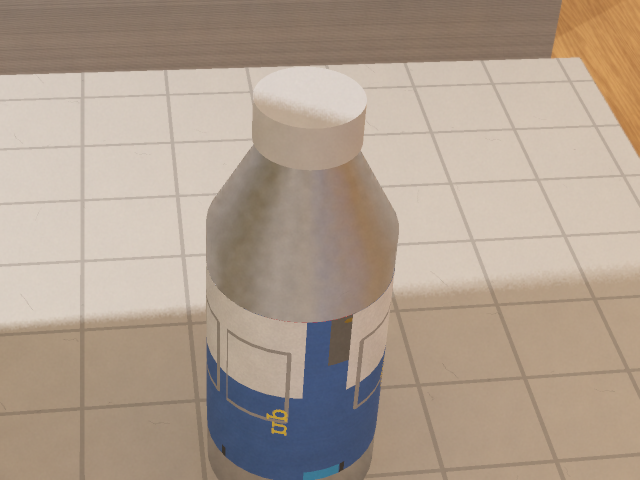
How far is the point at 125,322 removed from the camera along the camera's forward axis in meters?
0.454

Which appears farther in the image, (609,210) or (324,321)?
(609,210)

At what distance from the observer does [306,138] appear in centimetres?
31.6

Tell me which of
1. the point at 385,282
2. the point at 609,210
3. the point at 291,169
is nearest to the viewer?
the point at 291,169

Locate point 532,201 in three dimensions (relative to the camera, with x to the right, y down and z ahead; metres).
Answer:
(0.090, -0.016, 0.525)

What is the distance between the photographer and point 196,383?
43.2cm

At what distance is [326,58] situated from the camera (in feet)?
2.222

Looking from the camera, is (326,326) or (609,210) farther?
(609,210)

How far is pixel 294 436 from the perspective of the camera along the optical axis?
368 mm

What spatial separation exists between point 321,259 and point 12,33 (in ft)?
1.201

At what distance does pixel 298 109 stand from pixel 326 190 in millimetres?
23

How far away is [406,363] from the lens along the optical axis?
445 mm

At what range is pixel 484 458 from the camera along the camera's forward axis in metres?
0.413

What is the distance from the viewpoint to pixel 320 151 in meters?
0.319

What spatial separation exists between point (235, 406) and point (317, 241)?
6.8 centimetres

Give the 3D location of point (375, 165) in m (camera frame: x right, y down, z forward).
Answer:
(0.024, -0.032, 0.539)

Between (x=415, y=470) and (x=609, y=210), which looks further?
(x=609, y=210)

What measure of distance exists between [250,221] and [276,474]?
0.090 metres

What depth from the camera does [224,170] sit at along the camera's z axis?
1.741ft

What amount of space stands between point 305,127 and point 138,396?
0.494 feet

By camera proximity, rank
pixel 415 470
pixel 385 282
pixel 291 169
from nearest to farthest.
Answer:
pixel 291 169 → pixel 385 282 → pixel 415 470

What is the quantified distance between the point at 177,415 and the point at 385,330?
0.092 m

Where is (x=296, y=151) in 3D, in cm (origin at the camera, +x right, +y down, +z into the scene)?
(-0.6, -2.3, 31.9)
